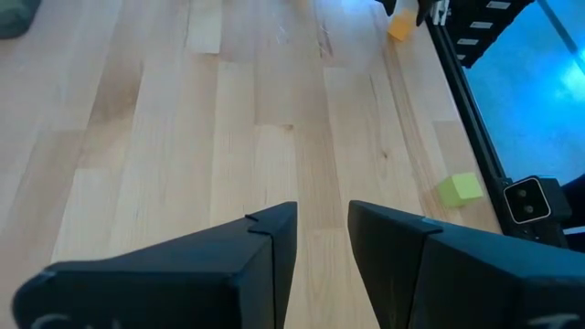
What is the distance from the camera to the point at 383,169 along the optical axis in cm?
35.9

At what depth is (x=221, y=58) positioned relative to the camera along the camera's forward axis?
1.316ft

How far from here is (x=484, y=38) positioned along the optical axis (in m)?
0.677

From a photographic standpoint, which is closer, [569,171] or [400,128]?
[400,128]

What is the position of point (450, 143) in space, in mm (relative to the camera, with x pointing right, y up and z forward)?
(206, 32, 391)

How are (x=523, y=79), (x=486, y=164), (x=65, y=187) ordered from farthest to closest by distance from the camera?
(x=523, y=79), (x=486, y=164), (x=65, y=187)

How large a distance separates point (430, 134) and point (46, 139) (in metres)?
0.457

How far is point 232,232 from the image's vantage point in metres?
0.066

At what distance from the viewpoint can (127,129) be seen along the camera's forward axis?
336mm

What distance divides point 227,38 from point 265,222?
0.404 m

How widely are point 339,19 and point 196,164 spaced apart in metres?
0.327

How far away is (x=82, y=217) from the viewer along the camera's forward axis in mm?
287

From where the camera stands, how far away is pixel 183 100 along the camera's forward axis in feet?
1.193

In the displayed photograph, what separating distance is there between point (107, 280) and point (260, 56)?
41.2 cm

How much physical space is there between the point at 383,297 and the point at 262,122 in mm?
306

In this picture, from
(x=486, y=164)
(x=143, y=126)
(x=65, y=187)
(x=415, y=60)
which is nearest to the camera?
(x=65, y=187)

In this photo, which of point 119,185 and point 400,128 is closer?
point 119,185

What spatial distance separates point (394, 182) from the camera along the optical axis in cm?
35.3

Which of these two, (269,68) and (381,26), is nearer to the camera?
(269,68)

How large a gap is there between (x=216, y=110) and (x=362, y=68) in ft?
0.715

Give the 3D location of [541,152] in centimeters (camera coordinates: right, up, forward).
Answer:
(125.0, 7.8, 148.2)

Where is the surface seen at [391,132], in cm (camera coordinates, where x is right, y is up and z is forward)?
(12.6, 4.6, 38.6)

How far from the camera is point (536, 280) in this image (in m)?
0.040
